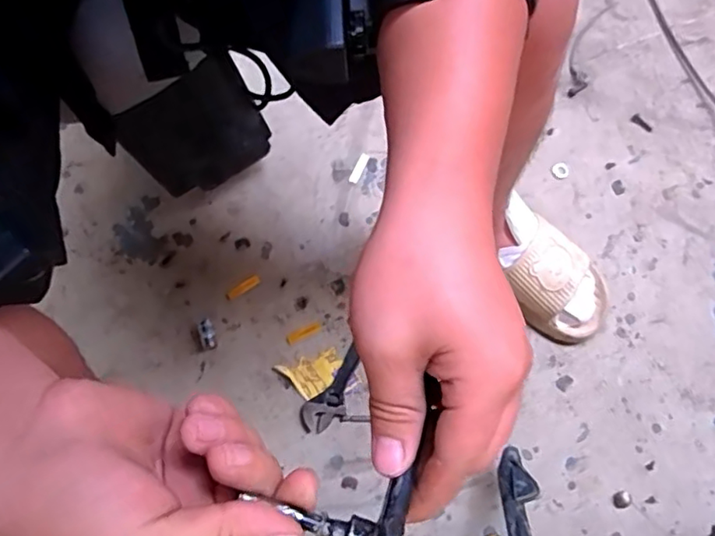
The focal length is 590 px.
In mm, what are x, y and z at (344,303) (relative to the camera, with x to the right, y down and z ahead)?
(-18, 50, 844)

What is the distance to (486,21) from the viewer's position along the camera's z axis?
269 mm

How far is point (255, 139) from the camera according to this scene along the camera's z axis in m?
0.807

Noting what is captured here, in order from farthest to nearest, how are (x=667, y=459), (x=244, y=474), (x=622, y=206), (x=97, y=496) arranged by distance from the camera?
1. (x=622, y=206)
2. (x=667, y=459)
3. (x=244, y=474)
4. (x=97, y=496)

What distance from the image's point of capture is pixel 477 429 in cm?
23.6

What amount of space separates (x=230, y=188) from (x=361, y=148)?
0.207 metres

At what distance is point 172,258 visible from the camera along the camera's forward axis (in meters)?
0.880

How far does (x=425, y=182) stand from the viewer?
9.84 inches

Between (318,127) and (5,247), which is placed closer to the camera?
(5,247)

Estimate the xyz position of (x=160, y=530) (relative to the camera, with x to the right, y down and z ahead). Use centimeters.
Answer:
(-7.0, 9.3, 21.0)

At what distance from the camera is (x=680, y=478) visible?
2.556 feet

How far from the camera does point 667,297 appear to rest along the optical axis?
0.837m

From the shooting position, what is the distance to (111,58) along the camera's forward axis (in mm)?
489

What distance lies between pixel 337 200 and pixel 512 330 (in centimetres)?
66.4

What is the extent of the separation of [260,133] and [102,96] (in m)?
0.325

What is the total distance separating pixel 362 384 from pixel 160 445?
57.4cm

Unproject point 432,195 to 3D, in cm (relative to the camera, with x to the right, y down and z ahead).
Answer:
(3.2, -3.0, 24.9)

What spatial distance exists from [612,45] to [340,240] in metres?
0.544

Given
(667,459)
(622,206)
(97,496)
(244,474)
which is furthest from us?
(622,206)

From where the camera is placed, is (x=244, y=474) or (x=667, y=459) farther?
(x=667, y=459)

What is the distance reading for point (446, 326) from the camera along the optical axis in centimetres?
23.3

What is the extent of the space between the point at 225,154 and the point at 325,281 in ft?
0.733

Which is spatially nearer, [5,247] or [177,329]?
[5,247]
